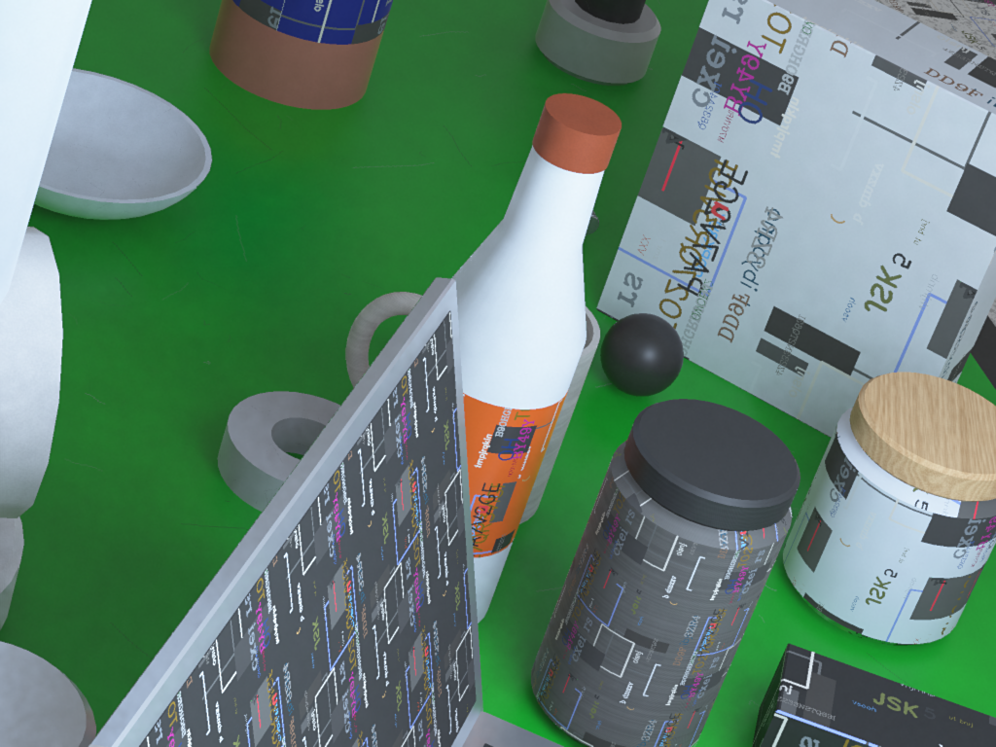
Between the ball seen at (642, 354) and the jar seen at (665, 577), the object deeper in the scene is the ball.
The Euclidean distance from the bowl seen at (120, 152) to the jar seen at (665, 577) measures 45 cm.
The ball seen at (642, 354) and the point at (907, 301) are 13 cm apart.
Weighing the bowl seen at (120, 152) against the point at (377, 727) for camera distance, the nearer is the point at (377, 727).
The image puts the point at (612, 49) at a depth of 160 cm.
